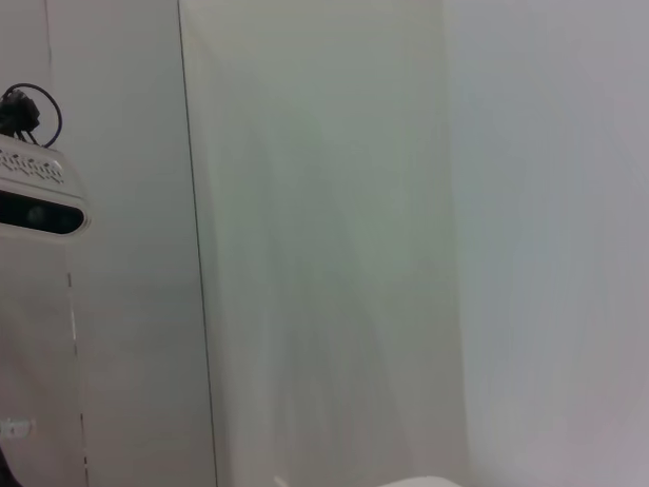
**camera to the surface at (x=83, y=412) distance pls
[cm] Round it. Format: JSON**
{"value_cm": 129}

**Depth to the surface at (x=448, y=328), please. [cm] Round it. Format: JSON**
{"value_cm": 69}

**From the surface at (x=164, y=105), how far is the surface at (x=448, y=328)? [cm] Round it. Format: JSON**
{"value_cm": 94}

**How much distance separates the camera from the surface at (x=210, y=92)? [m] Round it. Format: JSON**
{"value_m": 1.29}

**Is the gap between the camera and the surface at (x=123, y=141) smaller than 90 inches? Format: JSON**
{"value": true}

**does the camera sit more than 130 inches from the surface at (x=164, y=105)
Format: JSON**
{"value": false}

